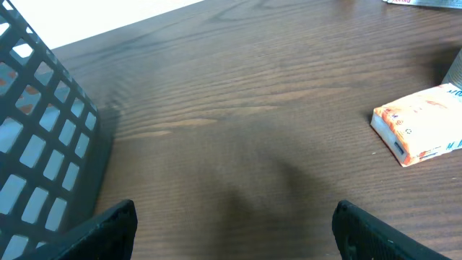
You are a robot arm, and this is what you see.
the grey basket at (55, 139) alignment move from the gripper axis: 16.0 centimetres left / 2.8 centimetres down
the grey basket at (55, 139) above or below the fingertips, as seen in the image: above
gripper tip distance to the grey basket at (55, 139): 19.8 centimetres
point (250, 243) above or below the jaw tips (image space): below
